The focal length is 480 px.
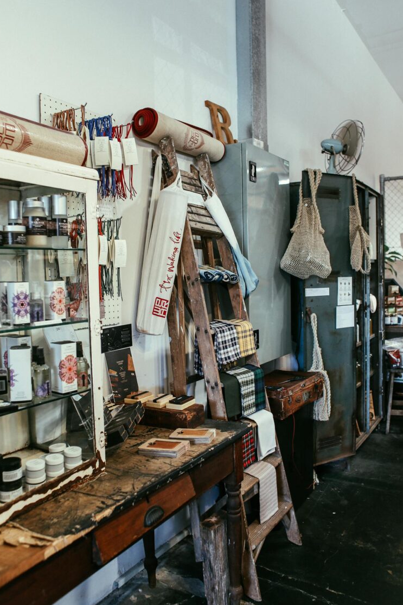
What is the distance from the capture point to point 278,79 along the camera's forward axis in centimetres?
360

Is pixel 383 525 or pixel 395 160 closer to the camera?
pixel 383 525

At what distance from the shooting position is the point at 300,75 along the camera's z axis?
3.96 meters

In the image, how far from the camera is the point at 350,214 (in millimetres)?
3463

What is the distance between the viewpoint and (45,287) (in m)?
1.48

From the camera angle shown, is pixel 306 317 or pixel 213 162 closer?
pixel 213 162

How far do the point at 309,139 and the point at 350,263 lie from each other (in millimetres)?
1326

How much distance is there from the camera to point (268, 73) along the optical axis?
3464mm

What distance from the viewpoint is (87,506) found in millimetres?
1322

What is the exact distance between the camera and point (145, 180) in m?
2.33

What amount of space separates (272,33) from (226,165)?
1.45m

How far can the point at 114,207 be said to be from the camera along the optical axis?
7.00 ft

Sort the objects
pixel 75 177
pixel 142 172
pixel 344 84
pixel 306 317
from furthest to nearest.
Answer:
pixel 344 84
pixel 306 317
pixel 142 172
pixel 75 177

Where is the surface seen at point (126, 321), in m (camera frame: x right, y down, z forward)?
(-0.35, 0.09, 2.25)

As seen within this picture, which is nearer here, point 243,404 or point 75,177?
point 75,177

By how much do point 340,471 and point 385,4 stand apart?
4.29 metres

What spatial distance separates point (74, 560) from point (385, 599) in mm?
1603

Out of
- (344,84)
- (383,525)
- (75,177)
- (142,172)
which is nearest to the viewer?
(75,177)

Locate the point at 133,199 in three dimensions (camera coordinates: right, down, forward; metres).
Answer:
(-0.32, -0.49, 2.26)

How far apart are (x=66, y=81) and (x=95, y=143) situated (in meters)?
0.30

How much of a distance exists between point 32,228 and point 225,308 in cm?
156

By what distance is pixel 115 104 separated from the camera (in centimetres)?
215

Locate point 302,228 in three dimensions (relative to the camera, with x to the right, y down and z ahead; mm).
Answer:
(655, -475, 3085)
